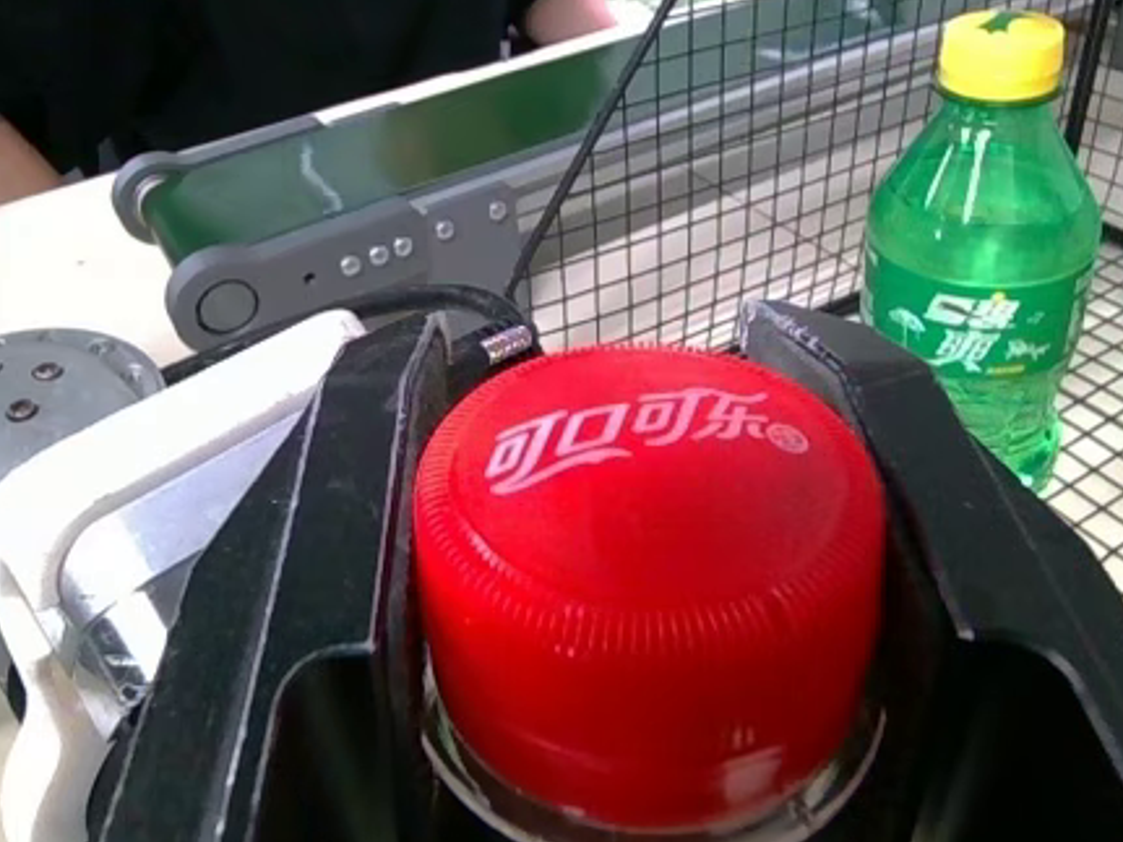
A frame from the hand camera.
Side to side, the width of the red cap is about 1.1 in.
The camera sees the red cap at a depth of 2.3 in.
